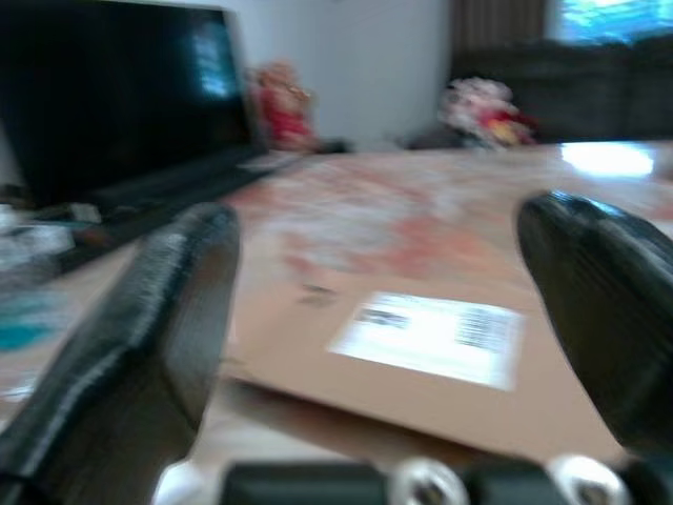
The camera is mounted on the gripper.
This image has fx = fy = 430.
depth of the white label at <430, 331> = 0.297 m
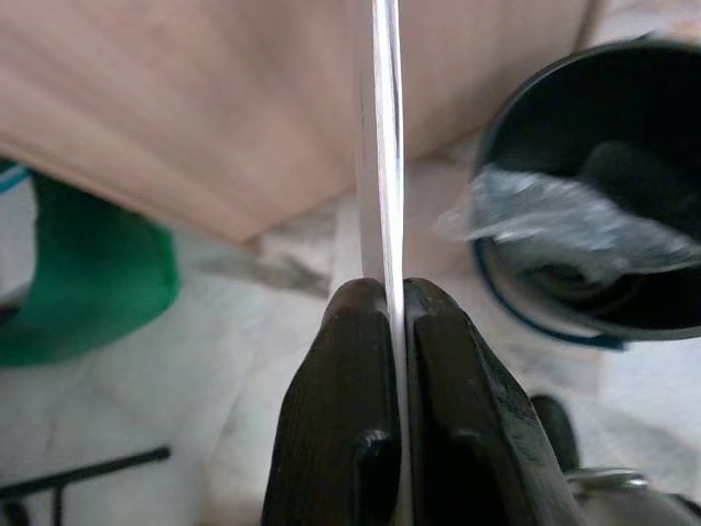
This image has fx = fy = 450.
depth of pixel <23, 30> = 0.310 m
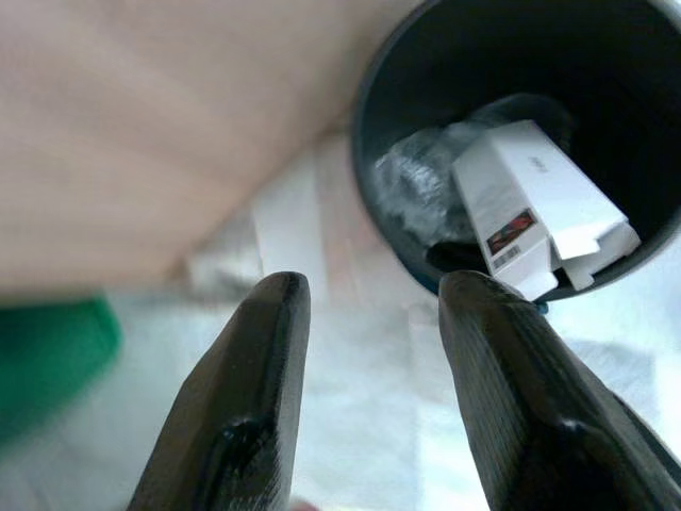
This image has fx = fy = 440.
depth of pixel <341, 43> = 0.501 m
